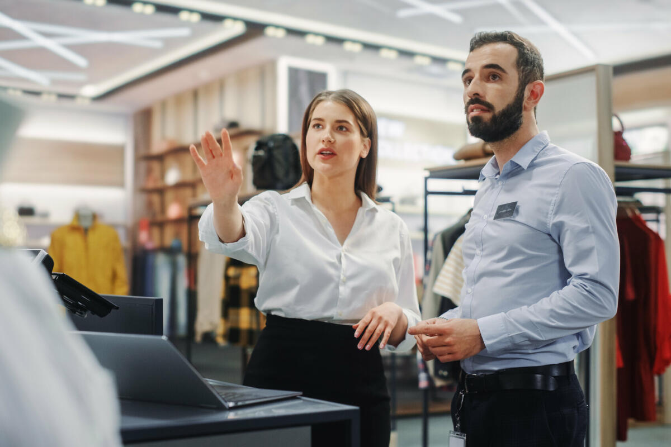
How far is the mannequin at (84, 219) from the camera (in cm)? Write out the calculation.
Edge pixels: (85, 206), (85, 230)
Real size ≈ 22.7 cm
Apparent size = 230 - 206 = 24 px
Focal length ≈ 650 px
Distance from the camera = focal length × real size / apparent size = 650 × 22.7 / 24 = 614.8 cm
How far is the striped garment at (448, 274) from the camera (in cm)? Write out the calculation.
Edge pixels: (462, 234), (450, 300)
Real size ≈ 33.7 cm
Apparent size = √((462 - 450)² + (300 - 234)²) = 67 px
Distance from the camera = focal length × real size / apparent size = 650 × 33.7 / 67 = 326.9 cm
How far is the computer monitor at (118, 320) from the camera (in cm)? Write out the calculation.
Edge pixels: (69, 312), (163, 317)
Real size ≈ 18.3 cm
Apparent size = √((163 - 69)² + (317 - 312)²) = 94 px
Distance from the camera = focal length × real size / apparent size = 650 × 18.3 / 94 = 126.5 cm
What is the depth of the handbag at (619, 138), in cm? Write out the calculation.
Edge pixels: (617, 114), (618, 161)
Real size ≈ 24.3 cm
Apparent size = √((618 - 617)² + (161 - 114)²) = 47 px
Distance from the camera = focal length × real size / apparent size = 650 × 24.3 / 47 = 336.1 cm
